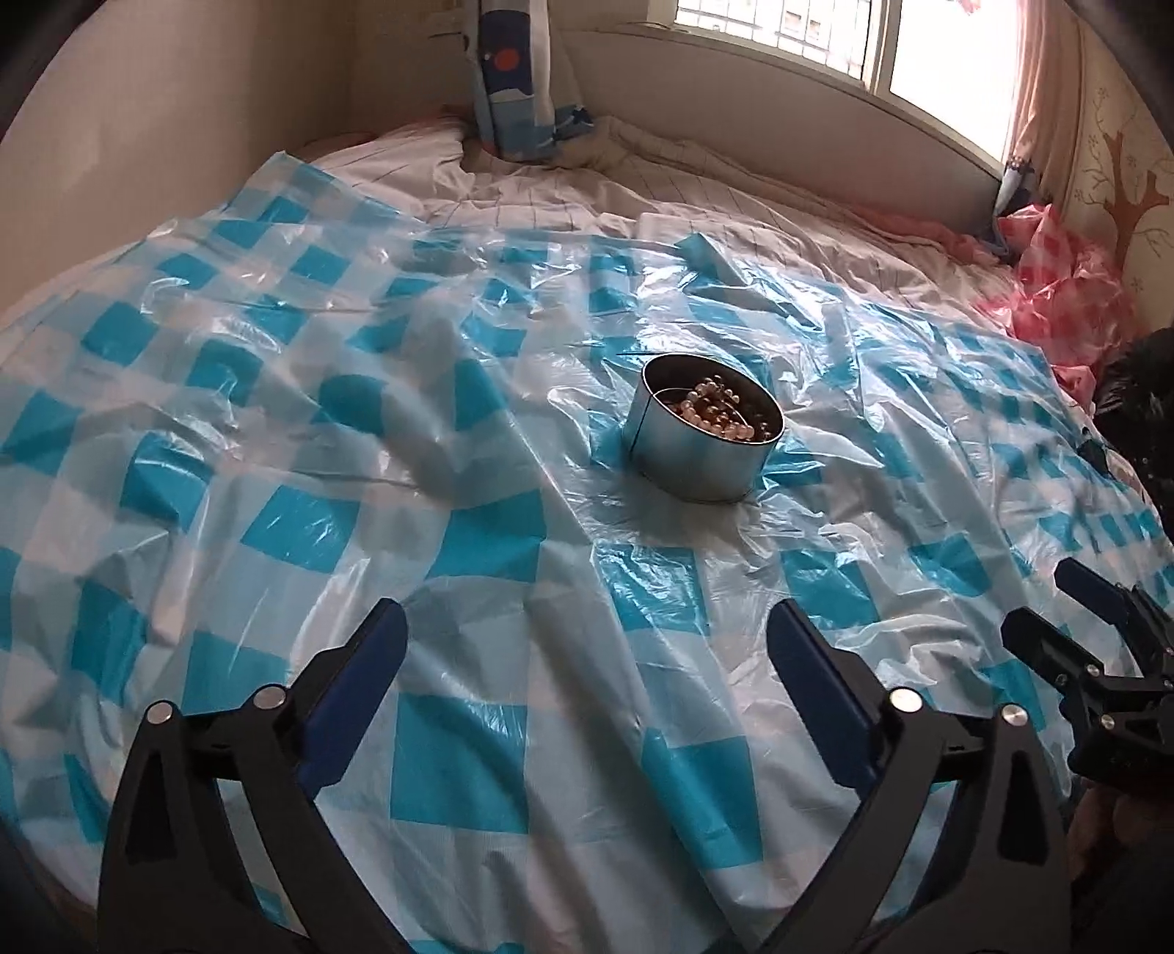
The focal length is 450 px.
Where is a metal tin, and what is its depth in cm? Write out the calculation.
Location: (682, 459)
Edges: (634, 397), (764, 462)
Size in the image = √((764 - 634)² + (462 - 397)²) = 145 px
Real size ≈ 8.7 cm
Depth = focal length × real size / size in the image = 450 × 8.7 / 145 = 27.0 cm
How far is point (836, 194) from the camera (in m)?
0.893
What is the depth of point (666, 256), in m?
0.545
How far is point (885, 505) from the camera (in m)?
0.272
